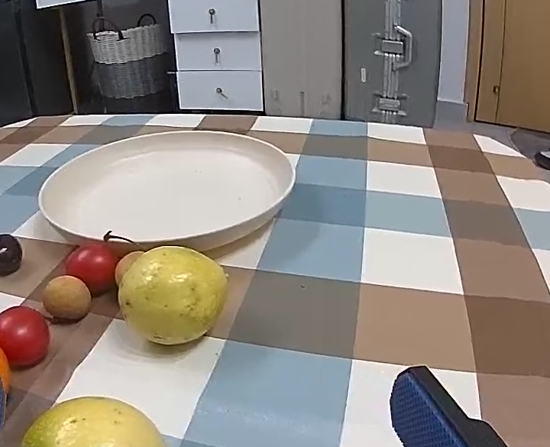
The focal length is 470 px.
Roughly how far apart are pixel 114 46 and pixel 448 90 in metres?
1.692

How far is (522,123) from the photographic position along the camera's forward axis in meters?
2.306

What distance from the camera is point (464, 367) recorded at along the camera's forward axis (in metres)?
0.242

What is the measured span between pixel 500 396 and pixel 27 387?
25.5cm

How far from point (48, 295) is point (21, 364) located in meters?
0.049

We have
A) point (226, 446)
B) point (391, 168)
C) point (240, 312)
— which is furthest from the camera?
point (391, 168)

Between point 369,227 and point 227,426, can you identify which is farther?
point 369,227

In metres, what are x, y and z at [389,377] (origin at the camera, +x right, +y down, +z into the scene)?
(0.063, 0.081, 0.237)

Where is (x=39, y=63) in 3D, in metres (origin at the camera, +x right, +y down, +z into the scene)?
(-1.159, -0.831, 2.053)

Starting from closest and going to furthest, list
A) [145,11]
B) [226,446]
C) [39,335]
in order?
[226,446]
[39,335]
[145,11]

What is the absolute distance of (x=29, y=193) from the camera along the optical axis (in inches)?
16.54

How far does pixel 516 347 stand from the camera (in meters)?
0.255

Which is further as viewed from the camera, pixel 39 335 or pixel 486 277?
pixel 486 277

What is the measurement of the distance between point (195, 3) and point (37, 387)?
1.908 metres

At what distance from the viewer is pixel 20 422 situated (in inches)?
7.56

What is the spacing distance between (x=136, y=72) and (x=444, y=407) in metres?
2.213

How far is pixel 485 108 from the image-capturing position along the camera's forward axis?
2310mm

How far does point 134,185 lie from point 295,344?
241 mm

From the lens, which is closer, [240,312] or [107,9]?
[240,312]

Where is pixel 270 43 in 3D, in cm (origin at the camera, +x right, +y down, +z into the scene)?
(-0.3, -74.0, 184.3)

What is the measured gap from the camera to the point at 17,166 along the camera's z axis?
0.488 m

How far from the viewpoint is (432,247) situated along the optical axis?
35.0 cm

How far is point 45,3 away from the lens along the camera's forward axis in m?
1.846
